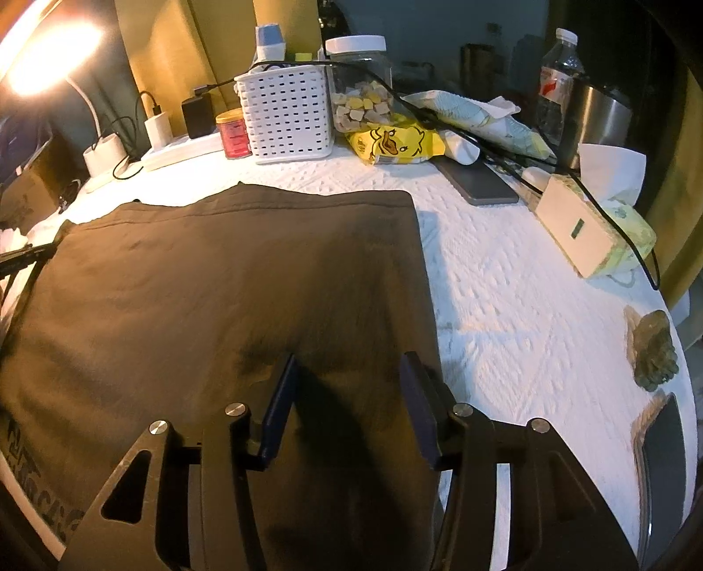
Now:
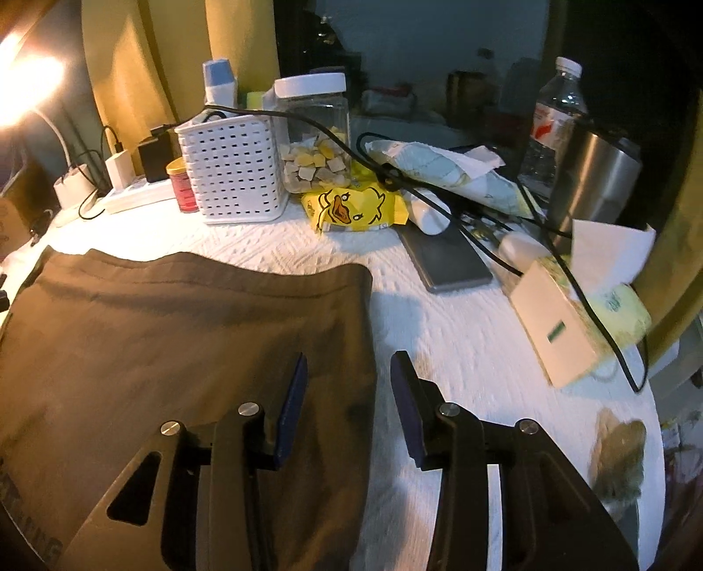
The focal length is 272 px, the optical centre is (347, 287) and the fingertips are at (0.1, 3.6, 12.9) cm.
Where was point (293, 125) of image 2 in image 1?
[347, 74]
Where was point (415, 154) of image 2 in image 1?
[448, 98]
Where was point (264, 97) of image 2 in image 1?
[318, 53]
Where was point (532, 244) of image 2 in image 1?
[548, 174]
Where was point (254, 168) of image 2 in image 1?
[309, 110]
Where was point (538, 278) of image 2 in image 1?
[556, 189]
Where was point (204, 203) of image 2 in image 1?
[258, 143]
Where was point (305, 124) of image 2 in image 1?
[358, 73]
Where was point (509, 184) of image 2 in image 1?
[525, 127]
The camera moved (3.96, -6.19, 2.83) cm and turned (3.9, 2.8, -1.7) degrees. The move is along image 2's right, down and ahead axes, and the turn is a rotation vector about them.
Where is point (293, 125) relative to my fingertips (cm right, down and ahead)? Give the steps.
Same point in image 1: (347, 74)
Lens distortion: too large to triangulate
Depth ≈ 20.4 cm
Right of the camera ≈ -4.7 cm
Down from the camera ≈ -14.1 cm
Offset = (right, down, depth) - fingertips = (-4.7, -14.1, 20.4) - (0.1, 3.6, 12.9) = (-4.8, -17.7, 7.5) cm
Is that point where the fingertips would close? no
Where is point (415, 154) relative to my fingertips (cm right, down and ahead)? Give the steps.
Same point in image 1: (448, 98)
Lens distortion: too large to triangulate
Depth ≈ 19.6 cm
Right of the camera ≈ 5.5 cm
Down from the camera ≈ -10.7 cm
Offset = (right, down, depth) - fingertips = (5.5, -10.7, 19.6) - (0.1, 3.6, 12.9) = (5.4, -14.3, 6.7) cm
Is that point where the fingertips would close? no
